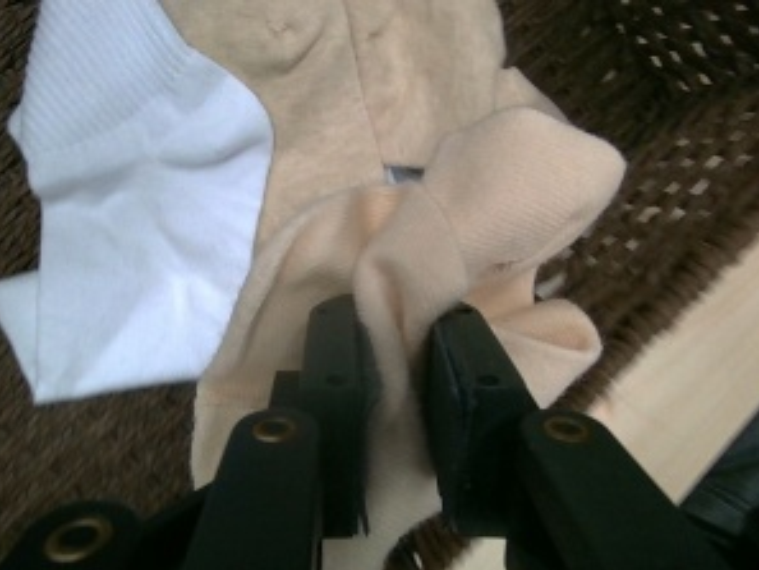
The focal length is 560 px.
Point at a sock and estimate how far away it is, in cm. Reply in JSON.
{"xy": [139, 126], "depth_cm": 19.8}
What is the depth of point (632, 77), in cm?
26.1
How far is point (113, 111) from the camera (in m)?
0.194
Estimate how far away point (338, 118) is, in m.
0.213
